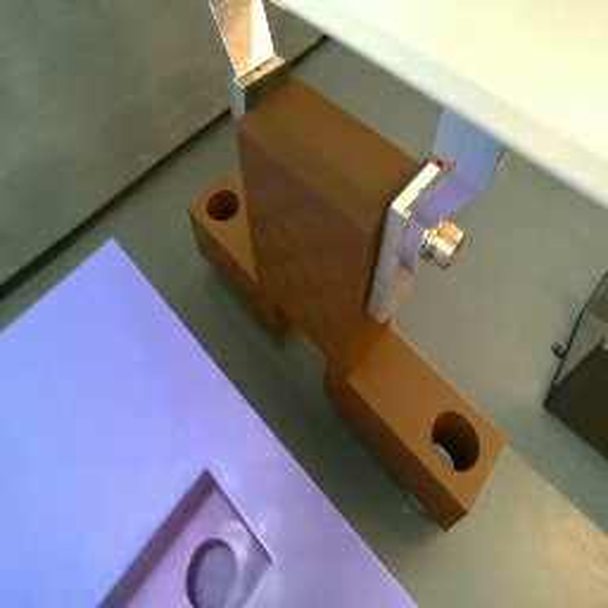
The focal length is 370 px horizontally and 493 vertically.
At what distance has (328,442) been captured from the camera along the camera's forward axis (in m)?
0.19

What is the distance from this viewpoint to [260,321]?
8.74 inches

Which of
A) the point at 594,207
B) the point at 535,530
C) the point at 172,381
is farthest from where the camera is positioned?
the point at 594,207

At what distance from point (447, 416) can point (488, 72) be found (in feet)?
0.45

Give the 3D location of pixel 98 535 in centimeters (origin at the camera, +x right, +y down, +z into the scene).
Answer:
(-6.6, 5.7, 12.2)

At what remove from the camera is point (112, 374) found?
0.15 m

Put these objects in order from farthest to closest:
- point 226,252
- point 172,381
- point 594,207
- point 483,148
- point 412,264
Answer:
point 594,207, point 226,252, point 172,381, point 412,264, point 483,148

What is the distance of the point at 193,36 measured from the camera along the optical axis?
284mm

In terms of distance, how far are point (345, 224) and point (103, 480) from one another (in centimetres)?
10.7

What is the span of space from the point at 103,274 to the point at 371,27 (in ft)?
0.47

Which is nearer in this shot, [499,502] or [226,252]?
[499,502]

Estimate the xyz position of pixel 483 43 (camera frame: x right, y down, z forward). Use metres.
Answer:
(0.032, -0.034, 0.063)

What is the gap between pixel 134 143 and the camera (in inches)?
10.41

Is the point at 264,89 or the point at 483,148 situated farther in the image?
the point at 264,89

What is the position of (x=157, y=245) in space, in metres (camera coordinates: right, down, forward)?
(-0.094, -0.031, 0.250)

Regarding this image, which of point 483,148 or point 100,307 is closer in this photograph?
point 483,148

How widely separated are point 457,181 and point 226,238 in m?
0.15

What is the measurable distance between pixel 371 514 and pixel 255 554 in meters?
0.06

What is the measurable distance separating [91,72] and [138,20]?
4.6cm

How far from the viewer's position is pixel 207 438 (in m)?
0.14

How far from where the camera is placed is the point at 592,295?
0.21 m

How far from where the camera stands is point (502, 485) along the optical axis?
0.18 meters

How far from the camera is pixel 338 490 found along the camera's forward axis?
0.592 ft
